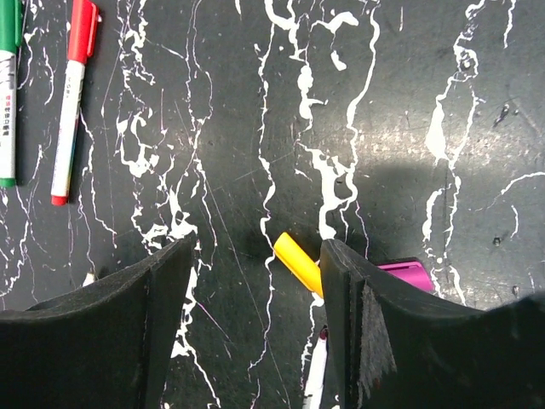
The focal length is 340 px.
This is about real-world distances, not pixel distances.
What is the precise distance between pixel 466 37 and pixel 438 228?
3.67 inches

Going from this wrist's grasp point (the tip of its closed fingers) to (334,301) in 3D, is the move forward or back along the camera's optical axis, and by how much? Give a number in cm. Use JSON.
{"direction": "back", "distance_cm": 3.0}

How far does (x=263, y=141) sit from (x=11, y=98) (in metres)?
0.200

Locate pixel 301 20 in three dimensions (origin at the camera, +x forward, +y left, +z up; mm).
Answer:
(182, -16, 102)

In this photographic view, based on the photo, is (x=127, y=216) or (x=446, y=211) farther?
(x=127, y=216)

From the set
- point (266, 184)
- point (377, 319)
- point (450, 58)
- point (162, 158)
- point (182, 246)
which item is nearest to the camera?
point (377, 319)

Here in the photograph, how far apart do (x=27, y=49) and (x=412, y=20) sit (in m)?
0.263

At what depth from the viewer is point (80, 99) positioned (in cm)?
23.0

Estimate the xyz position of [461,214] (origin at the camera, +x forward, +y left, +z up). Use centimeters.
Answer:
(16.7, -9.4, -0.3)

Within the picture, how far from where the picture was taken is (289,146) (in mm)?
191

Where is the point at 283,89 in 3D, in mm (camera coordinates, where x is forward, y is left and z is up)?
(189, -6, 66)

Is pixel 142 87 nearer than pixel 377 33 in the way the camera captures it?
No

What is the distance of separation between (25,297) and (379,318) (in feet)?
0.992

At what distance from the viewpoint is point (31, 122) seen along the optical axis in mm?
250

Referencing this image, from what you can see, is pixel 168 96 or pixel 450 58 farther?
pixel 168 96

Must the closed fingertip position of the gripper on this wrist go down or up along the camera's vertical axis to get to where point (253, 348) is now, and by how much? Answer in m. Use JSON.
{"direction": "down", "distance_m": 0.072}

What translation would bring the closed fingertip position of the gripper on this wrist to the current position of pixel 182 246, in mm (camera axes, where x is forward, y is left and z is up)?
(-16, 28, 1)

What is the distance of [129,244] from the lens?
0.232m

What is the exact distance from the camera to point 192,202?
214 mm

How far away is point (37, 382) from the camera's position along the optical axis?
5.4 cm

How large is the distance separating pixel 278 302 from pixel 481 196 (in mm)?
124

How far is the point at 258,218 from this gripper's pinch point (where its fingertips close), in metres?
0.053

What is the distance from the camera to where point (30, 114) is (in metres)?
0.250

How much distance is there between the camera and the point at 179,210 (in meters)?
0.217

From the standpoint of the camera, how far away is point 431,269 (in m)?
0.174

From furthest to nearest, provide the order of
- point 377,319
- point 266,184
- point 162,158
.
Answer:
1. point 162,158
2. point 266,184
3. point 377,319

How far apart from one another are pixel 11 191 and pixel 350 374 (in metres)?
0.291
